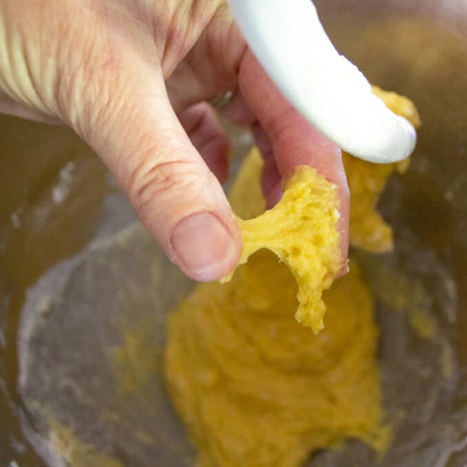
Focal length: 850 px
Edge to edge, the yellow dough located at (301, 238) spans 0.027m.
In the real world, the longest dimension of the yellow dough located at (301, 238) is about 0.046m.
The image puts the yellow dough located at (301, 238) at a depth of 0.238m.
